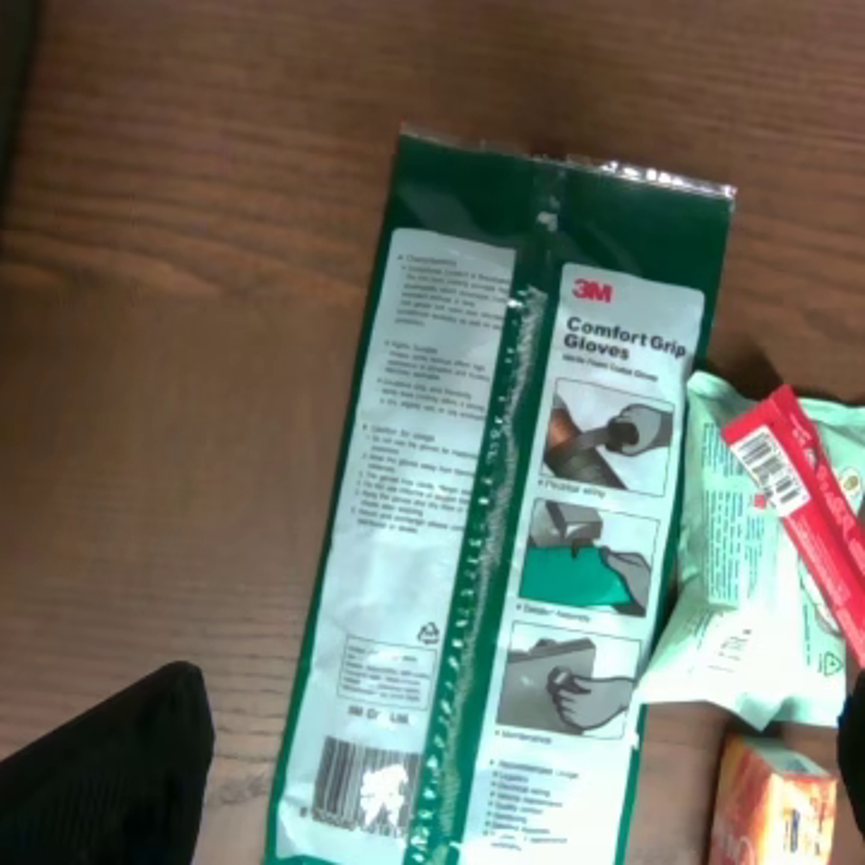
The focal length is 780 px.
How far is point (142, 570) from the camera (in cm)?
29.8
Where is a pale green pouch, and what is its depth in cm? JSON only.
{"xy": [750, 645], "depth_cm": 28.5}
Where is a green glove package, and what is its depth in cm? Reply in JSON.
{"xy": [462, 731], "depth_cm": 28.9}
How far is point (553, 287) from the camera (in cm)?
30.9
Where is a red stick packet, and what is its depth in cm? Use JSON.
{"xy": [772, 440], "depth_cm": 28.4}
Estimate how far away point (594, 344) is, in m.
0.308
